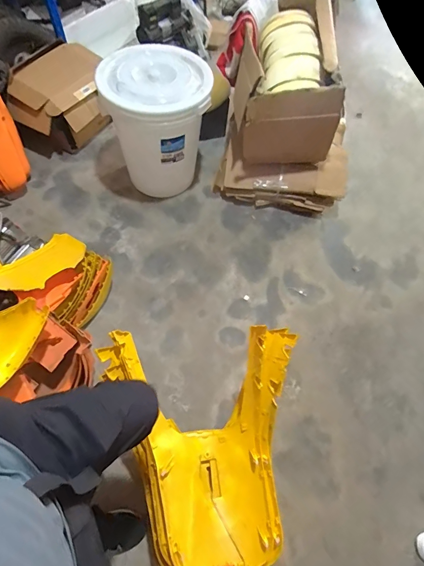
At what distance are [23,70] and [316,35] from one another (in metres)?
1.335

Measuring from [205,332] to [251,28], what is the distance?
1.296 m

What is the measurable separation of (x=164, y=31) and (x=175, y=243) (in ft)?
3.780

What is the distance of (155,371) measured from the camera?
1.345 m

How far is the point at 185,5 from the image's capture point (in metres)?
1.746

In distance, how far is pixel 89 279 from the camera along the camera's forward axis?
1.301 m

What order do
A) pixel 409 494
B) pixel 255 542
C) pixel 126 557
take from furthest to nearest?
pixel 409 494, pixel 126 557, pixel 255 542

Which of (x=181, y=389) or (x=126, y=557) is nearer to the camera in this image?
(x=126, y=557)

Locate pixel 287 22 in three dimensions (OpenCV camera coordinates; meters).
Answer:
(0.317, -1.100, 1.427)

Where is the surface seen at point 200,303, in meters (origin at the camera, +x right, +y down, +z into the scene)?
(-0.051, 0.087, 1.453)

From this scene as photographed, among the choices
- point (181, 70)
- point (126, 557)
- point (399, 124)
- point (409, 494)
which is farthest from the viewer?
point (399, 124)

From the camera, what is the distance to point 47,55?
1650 mm

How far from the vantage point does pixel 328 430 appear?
4.031ft

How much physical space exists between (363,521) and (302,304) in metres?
0.775

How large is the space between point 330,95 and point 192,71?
1.805 ft

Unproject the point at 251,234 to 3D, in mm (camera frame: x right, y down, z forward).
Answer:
(189, -232, 1634)

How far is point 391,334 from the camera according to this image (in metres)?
1.388

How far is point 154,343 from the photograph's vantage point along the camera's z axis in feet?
4.561

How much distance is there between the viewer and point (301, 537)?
3.621ft

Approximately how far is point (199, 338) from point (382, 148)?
1581 mm

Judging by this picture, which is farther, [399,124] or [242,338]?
[399,124]

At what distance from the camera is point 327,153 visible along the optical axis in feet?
4.977

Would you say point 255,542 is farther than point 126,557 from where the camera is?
No
